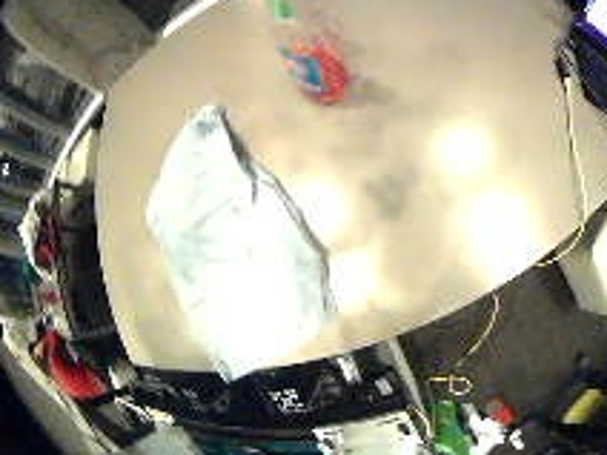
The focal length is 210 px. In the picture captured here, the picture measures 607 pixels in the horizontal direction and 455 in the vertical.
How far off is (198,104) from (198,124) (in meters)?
0.098

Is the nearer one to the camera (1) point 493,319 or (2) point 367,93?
(2) point 367,93

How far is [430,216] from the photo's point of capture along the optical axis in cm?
25.7

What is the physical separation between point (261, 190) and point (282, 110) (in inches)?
5.72

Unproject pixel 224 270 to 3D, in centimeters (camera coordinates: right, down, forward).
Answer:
(-12.6, 7.0, 34.7)

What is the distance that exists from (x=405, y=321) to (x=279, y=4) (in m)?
0.408

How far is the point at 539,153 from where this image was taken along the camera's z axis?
0.192m

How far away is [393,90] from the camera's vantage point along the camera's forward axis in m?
0.277

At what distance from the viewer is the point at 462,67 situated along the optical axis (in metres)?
0.234

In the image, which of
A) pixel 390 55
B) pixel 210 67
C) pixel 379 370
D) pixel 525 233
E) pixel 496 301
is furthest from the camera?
pixel 496 301

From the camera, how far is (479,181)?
23.2 centimetres

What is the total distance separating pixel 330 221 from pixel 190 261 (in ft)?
0.804

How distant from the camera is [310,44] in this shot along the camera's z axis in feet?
0.621

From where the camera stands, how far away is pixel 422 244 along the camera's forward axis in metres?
0.260

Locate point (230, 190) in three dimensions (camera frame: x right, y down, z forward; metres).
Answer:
(-0.112, -0.053, 0.323)

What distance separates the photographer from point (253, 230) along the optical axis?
31.5 centimetres

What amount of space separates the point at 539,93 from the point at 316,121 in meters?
0.422

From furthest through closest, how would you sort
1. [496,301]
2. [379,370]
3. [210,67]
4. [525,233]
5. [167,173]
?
1. [496,301]
2. [379,370]
3. [210,67]
4. [167,173]
5. [525,233]

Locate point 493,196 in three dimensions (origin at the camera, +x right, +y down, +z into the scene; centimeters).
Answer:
(26.2, -3.4, 22.5)

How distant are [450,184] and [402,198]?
7.3 cm

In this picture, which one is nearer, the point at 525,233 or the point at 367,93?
the point at 525,233

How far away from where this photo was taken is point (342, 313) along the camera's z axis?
295 mm

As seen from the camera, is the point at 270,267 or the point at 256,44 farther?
the point at 256,44
